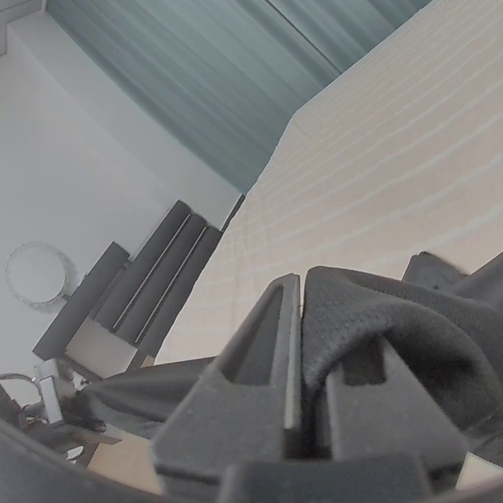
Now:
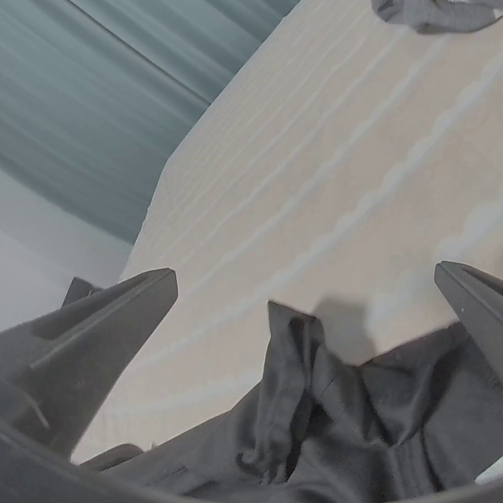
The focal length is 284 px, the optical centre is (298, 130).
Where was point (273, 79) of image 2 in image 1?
[418, 56]
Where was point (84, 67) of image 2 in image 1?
[232, 24]
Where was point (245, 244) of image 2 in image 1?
[407, 147]
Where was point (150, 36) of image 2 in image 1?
[296, 6]
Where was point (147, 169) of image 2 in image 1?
[267, 120]
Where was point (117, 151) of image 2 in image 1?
[245, 99]
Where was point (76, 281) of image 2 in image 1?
[179, 204]
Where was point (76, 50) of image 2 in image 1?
[227, 8]
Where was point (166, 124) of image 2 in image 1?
[295, 83]
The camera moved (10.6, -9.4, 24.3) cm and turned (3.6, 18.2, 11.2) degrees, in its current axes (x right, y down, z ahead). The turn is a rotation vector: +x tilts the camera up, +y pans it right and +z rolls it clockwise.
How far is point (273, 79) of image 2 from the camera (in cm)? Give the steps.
In image 1: (418, 56)
Lens distortion: too large to triangulate
Estimated depth ≈ 64.9 cm
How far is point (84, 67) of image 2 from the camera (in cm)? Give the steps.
In image 1: (232, 24)
Lens distortion: too large to triangulate
Estimated depth ≈ 134.8 cm
